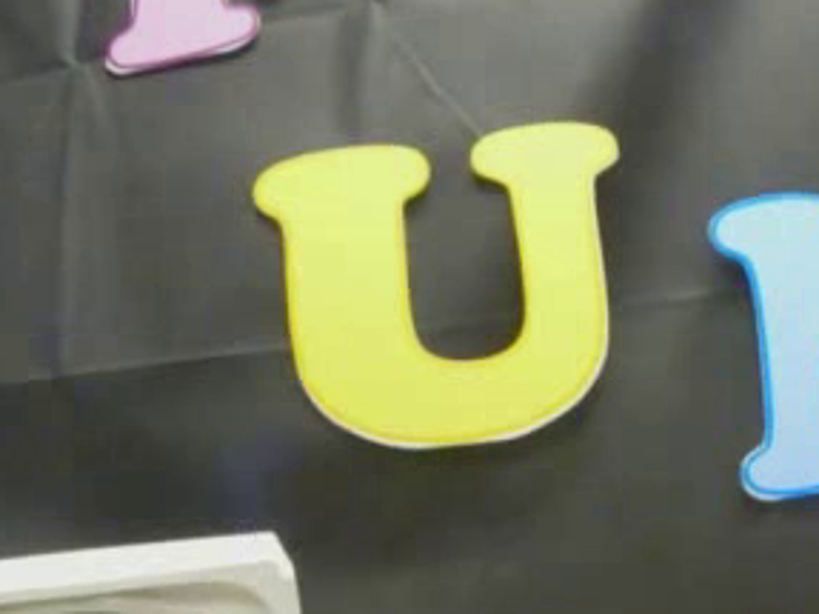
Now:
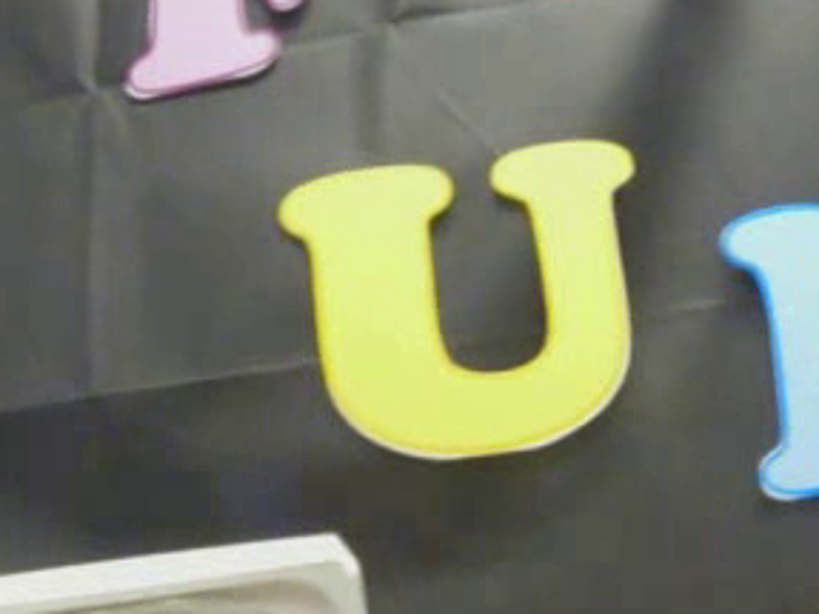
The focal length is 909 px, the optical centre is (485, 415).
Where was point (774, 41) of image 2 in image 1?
[772, 24]
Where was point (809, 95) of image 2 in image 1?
[806, 81]
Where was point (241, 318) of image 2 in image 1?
[212, 299]
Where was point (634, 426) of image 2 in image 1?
[611, 420]
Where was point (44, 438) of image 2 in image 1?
[12, 419]
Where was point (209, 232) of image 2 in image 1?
[183, 212]
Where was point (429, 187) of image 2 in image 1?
[407, 168]
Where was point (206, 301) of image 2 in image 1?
[178, 281]
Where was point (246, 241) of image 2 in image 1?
[220, 221]
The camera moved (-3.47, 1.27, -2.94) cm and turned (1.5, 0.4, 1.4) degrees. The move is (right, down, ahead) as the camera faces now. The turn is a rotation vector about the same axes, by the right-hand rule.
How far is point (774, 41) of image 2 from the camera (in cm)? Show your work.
Same point in image 1: (772, 24)
Lens distortion: too large to triangulate
Estimated depth ~ 94.4 cm
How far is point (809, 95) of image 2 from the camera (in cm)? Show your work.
Same point in image 1: (806, 81)
Lens distortion: too large to triangulate
Estimated depth ~ 93.7 cm
